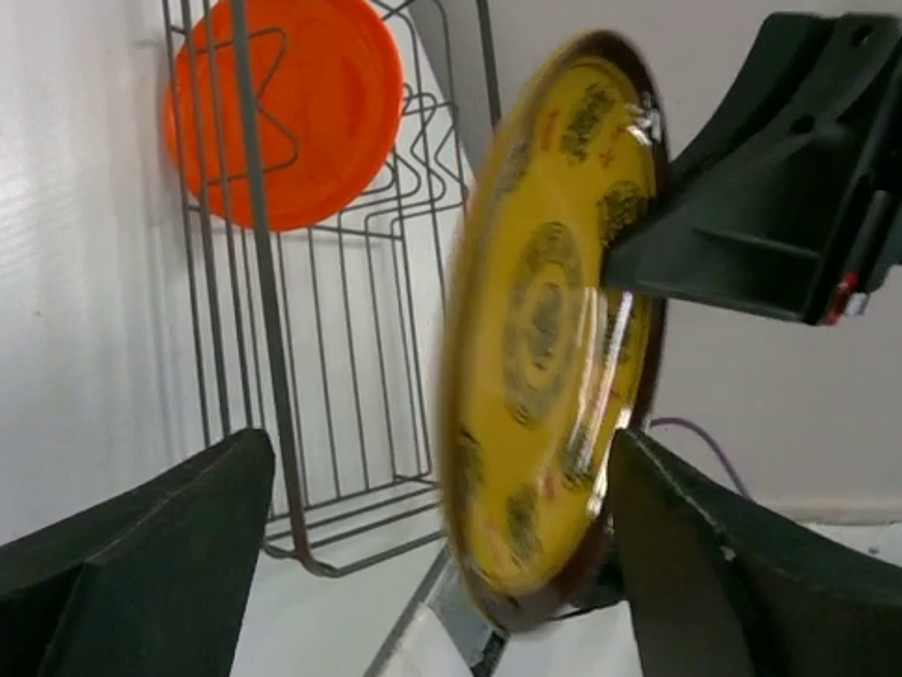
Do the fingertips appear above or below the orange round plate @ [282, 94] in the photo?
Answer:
In the photo, the fingertips are below the orange round plate @ [282, 94].
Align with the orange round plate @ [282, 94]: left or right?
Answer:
The orange round plate @ [282, 94]? left.
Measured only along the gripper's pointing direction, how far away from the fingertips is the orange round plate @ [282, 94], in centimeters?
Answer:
Roughly 30.2 centimeters ahead of the tips.
